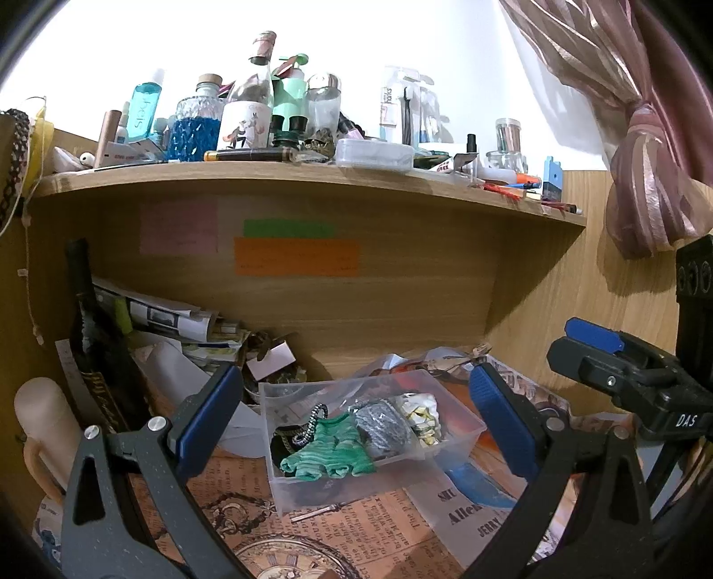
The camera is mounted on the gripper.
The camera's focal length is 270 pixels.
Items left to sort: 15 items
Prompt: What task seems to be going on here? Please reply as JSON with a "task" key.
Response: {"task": "picking up or placing small items in a clear plastic bin"}

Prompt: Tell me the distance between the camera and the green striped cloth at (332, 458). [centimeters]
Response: 21.2 centimetres.

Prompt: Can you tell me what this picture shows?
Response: A gripper with blue pads reaches toward a cluttered wooden desk nook, with a clear bin of small items on a printed surface and a shelf of bottles and toiletries above.

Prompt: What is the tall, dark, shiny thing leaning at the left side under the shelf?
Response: A dark glass bottle

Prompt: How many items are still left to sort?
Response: There are 15 items left to sort.

